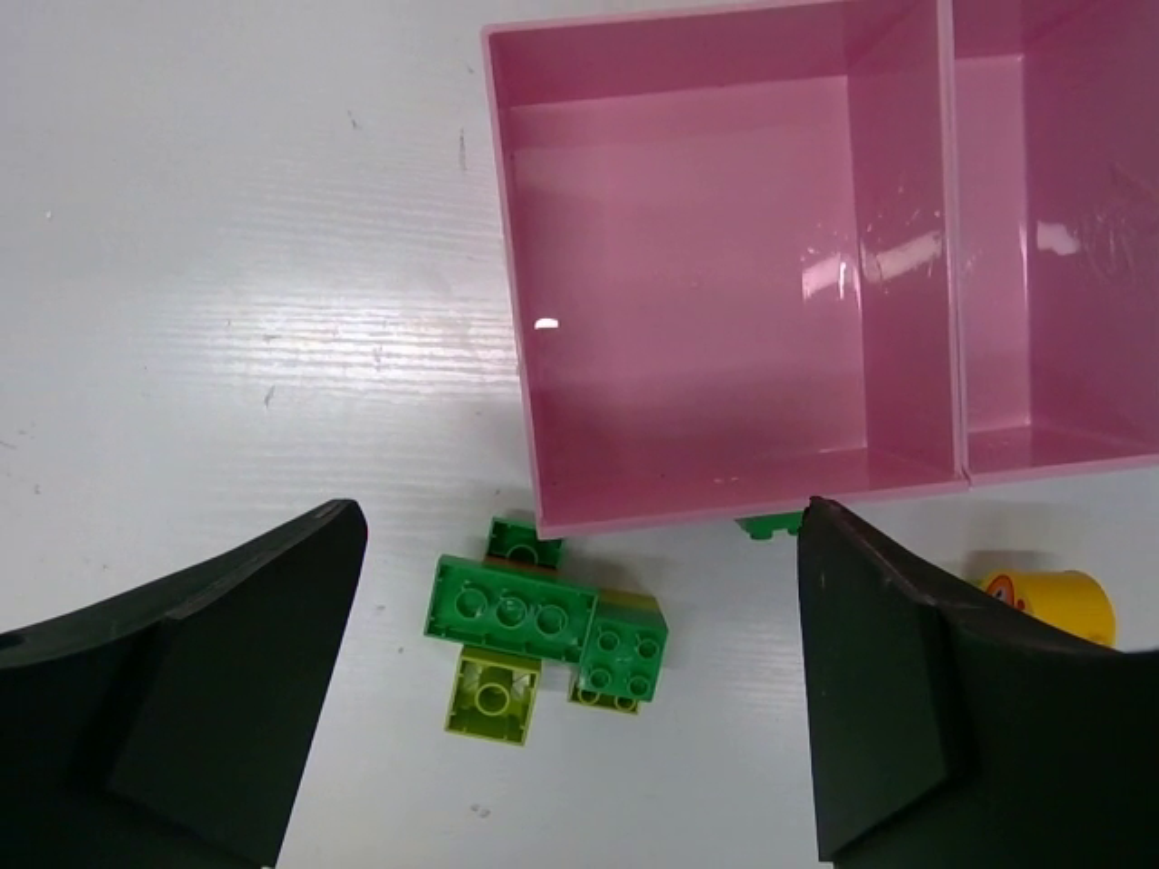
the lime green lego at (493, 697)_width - 3.2 cm.
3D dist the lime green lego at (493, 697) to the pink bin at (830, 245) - 23.4 cm.
